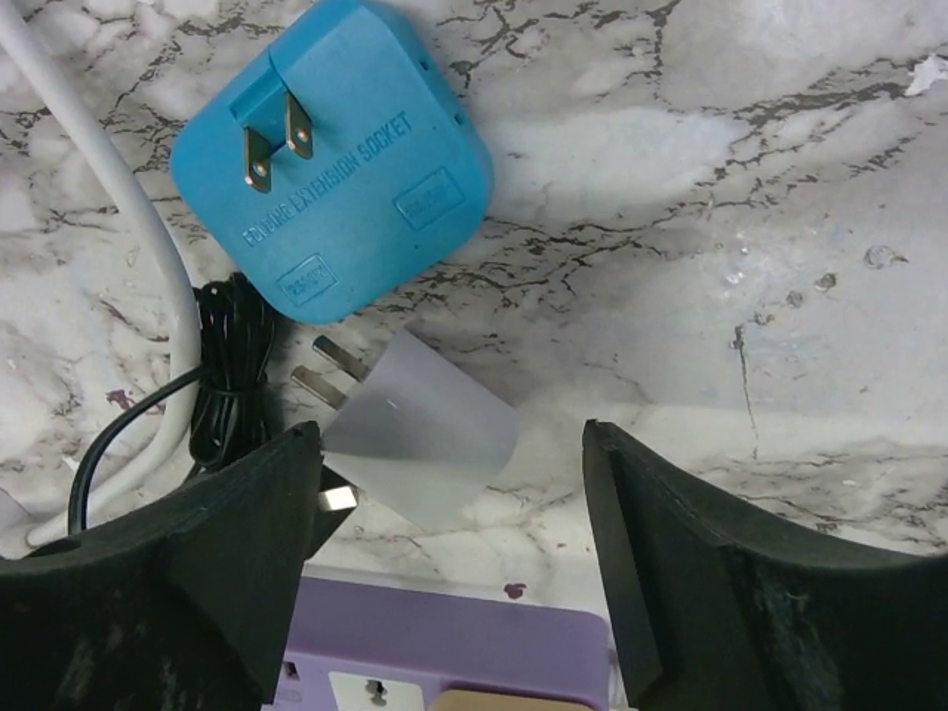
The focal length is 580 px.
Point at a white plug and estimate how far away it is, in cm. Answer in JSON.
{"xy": [419, 436], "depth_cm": 14.9}
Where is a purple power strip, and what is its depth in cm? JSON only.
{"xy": [439, 643], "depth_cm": 20.2}
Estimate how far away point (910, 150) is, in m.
0.12
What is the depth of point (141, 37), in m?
0.13
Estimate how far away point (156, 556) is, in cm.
7.4
